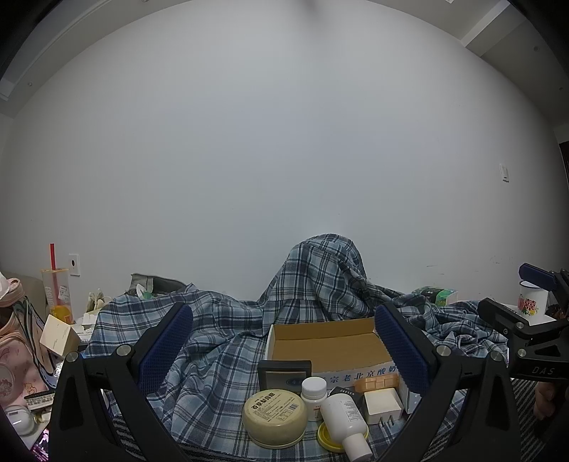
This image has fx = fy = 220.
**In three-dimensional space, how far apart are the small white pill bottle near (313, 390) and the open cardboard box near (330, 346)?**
22.2 cm

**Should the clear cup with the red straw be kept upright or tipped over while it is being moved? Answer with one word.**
Upright

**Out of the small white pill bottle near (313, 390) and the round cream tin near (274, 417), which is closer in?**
the round cream tin

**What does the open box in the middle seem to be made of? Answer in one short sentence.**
It seems to be made of cardboard.

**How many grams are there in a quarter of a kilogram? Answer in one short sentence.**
There are 250 grams in a quarter of a kilogram.

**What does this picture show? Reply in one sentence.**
A robot gripper's view of a cluttered surface with plaid fabric, a box and various small containers, in front of a large pale wall.

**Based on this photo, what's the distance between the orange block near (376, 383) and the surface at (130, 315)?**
45.2 cm

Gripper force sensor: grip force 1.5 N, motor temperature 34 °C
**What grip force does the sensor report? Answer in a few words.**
1.5 N

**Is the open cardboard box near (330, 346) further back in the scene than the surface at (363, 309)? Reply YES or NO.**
NO

